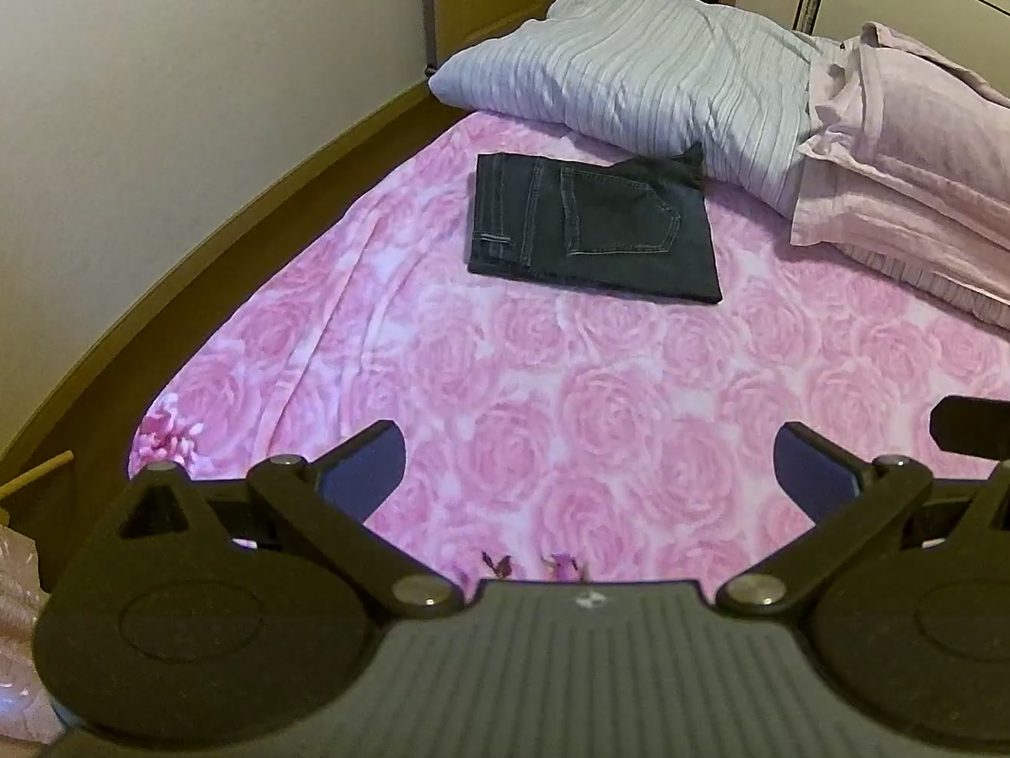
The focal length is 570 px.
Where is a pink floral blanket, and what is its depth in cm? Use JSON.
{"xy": [583, 435], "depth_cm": 58.0}
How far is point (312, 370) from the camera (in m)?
0.58
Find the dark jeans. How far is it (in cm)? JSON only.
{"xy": [629, 225], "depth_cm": 78.4}
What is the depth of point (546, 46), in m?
0.92
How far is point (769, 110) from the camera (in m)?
0.83
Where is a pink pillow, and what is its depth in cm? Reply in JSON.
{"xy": [969, 194], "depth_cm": 65.3}
